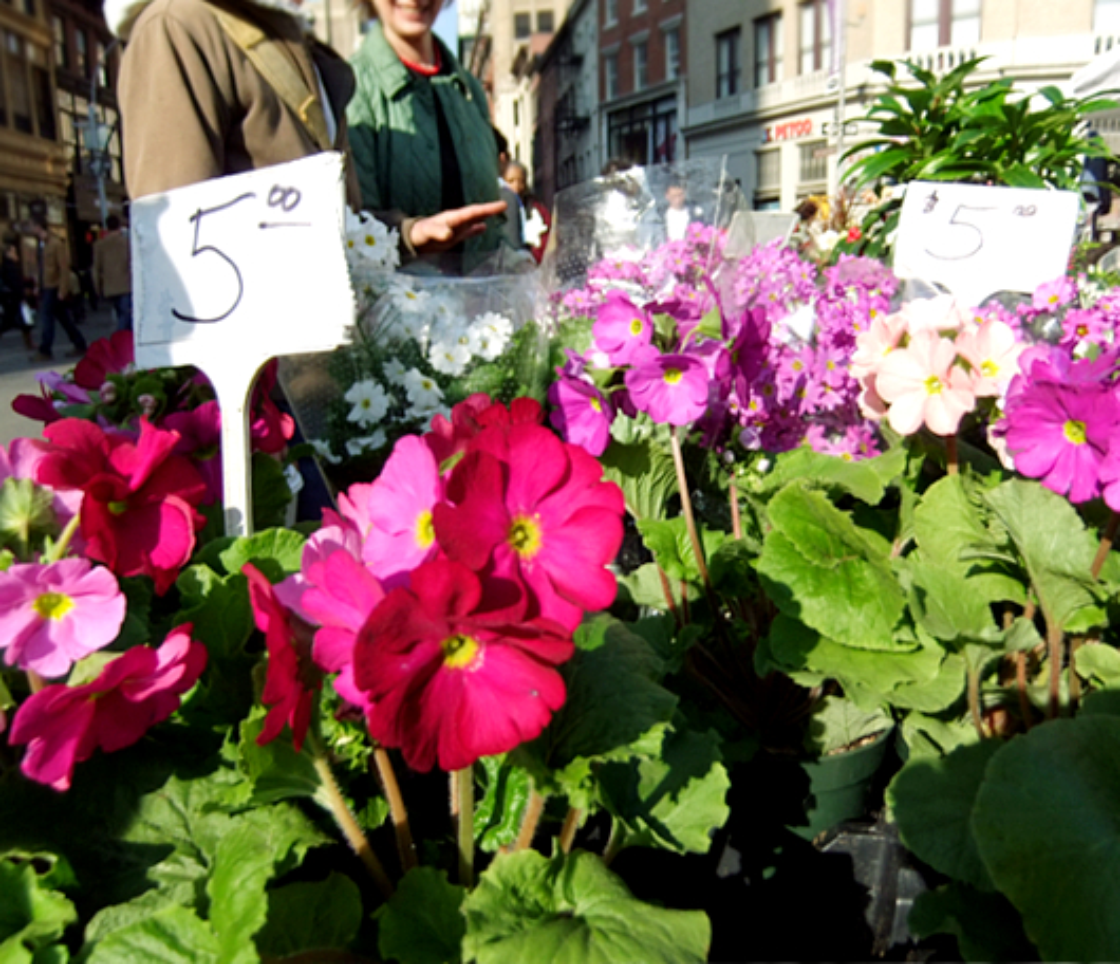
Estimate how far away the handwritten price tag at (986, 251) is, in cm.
84.4
